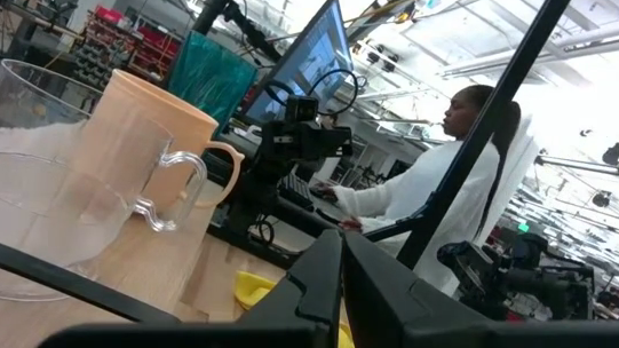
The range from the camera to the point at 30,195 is 0.6 feet.
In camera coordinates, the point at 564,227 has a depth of 15.6 feet.
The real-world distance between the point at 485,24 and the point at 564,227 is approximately 9.2 feet.
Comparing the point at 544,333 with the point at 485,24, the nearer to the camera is the point at 544,333.
